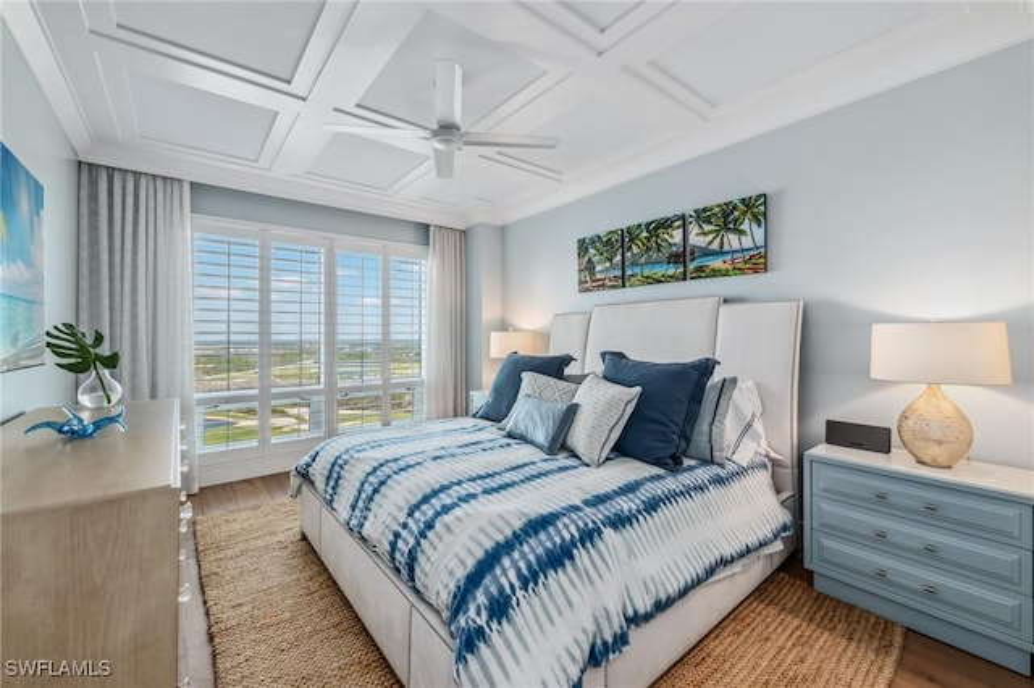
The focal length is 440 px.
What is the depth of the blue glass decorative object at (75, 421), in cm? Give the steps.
Edge pixels: (24, 429), (126, 429)
True size ≈ 33.1 cm
Apparent size = 126 - 24 = 102 px
Depth = focal length × true size / apparent size = 440 × 33.1 / 102 = 142.8 cm
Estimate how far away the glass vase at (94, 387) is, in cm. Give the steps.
Edge pixels: (77, 390), (123, 390)
True size ≈ 22.7 cm
Apparent size = 123 - 77 = 46 px
Depth = focal length × true size / apparent size = 440 × 22.7 / 46 = 217.1 cm
